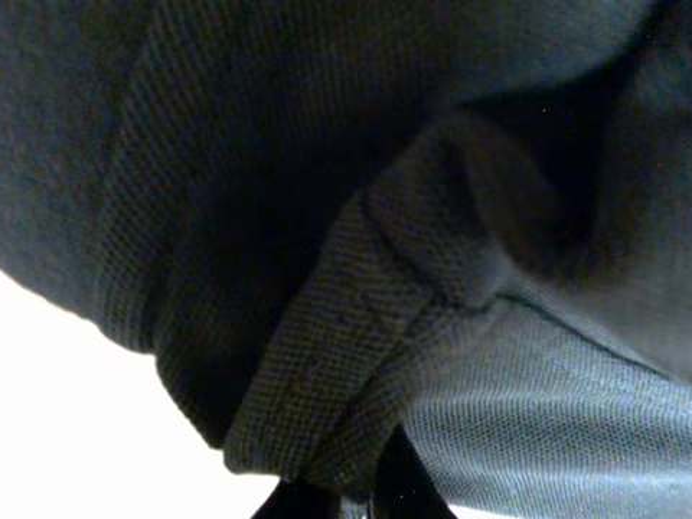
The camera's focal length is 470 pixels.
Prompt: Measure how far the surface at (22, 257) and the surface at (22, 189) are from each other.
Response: About 1.2 cm.

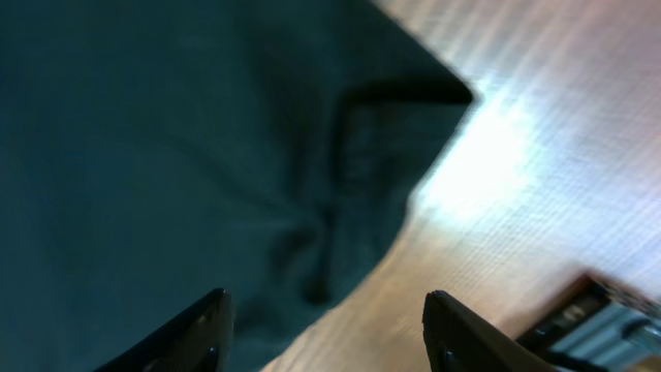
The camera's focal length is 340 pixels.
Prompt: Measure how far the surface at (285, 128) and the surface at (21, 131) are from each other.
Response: About 11.8 cm.

